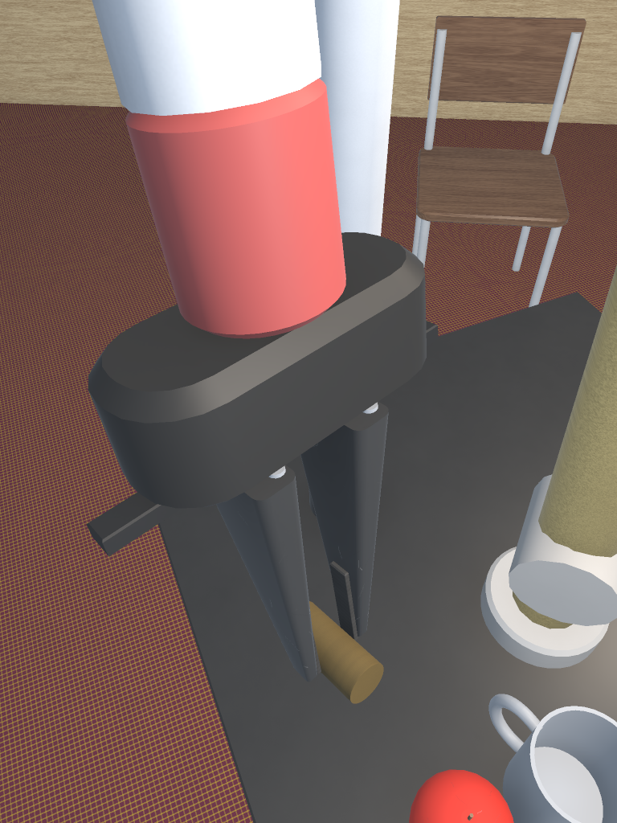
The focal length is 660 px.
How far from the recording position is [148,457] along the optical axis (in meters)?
0.147

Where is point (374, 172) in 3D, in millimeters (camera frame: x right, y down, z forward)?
(37, -133, 366)

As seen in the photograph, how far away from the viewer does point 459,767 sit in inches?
21.33

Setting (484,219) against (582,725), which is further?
(484,219)

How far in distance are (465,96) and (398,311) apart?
2165 millimetres

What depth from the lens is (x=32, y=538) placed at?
1.756 meters

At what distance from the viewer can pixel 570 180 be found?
2.915m

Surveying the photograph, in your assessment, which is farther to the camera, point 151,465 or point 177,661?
point 177,661

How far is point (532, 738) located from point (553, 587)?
11.0 cm

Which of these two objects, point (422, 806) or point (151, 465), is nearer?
point (151, 465)

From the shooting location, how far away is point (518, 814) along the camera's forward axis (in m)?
0.498

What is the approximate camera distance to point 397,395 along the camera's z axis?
82.2 centimetres

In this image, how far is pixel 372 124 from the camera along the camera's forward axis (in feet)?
1.107

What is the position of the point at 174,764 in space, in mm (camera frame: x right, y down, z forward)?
(-281, 741, 1382)

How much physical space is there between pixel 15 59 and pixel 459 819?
3.964m

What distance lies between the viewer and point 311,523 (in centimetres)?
70.1

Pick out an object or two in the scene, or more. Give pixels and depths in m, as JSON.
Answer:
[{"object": "cylinder", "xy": [344, 658], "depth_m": 0.249}]

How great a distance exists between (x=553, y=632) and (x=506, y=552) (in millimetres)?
85
